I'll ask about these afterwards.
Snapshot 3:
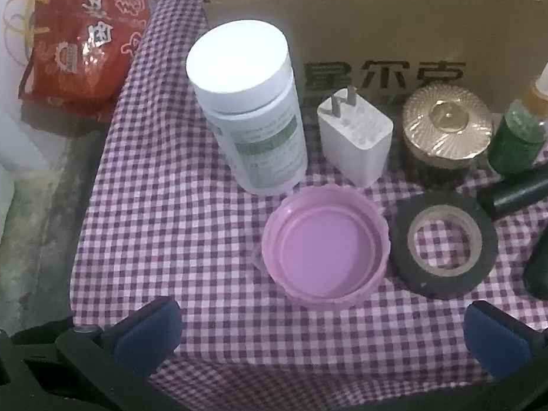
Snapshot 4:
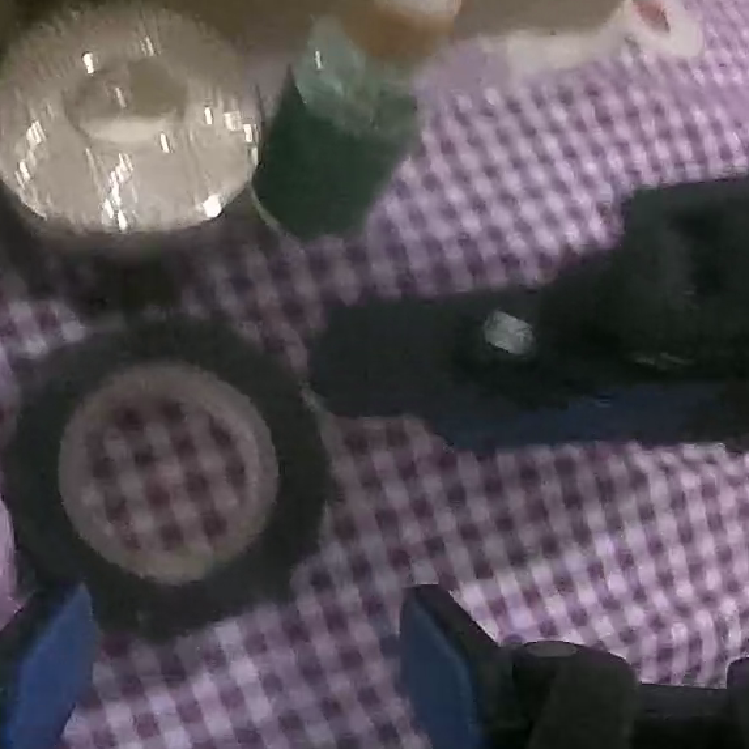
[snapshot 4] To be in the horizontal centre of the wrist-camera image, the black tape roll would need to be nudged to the right.
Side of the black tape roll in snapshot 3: right.
